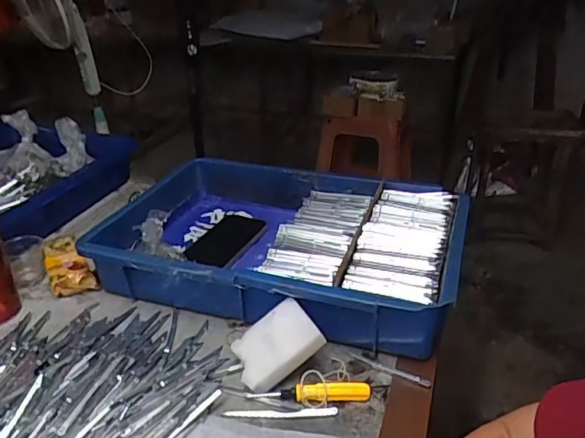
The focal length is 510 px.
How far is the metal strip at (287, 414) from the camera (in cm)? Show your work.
Edge pixels: (223, 416), (338, 411)
True span across the line of sight ~ 10.7 cm
Span in pixels = sqrt((338 - 223)**2 + (416 - 411)**2) = 115 px
Depth = focal length * true span / span in pixels = 510 * 10.7 / 115 = 47.5 cm
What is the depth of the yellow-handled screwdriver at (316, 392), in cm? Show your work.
Edge pixels: (247, 394), (371, 391)
True span across the line of sight ~ 11.8 cm
Span in pixels = sqrt((371 - 247)**2 + (394 - 391)**2) = 124 px
Depth = focal length * true span / span in pixels = 510 * 11.8 / 124 = 48.5 cm
